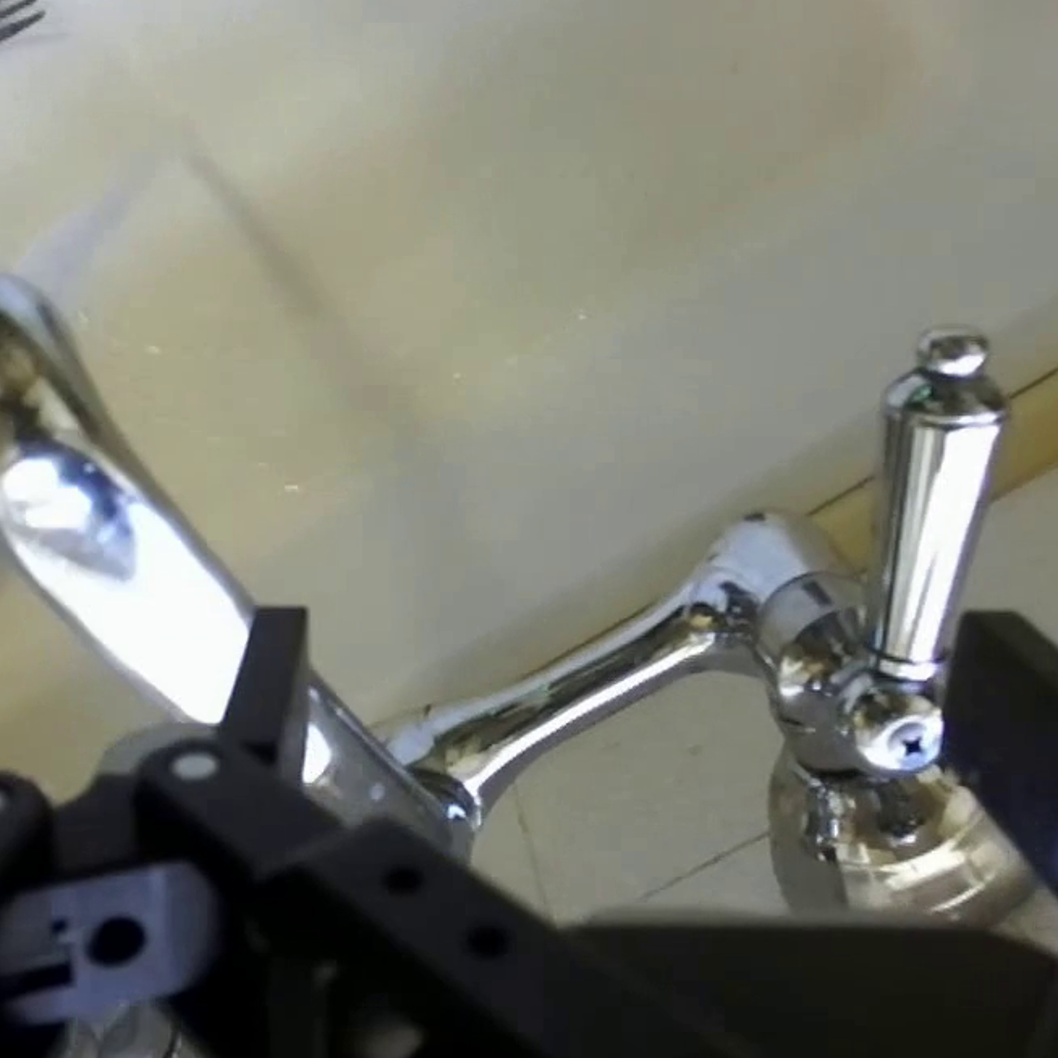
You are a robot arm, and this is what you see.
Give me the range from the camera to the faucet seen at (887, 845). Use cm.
29.4 cm
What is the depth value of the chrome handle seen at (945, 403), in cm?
19.5 cm
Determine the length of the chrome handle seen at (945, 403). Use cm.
6.3 cm
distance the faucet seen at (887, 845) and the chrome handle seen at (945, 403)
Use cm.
14.3 cm
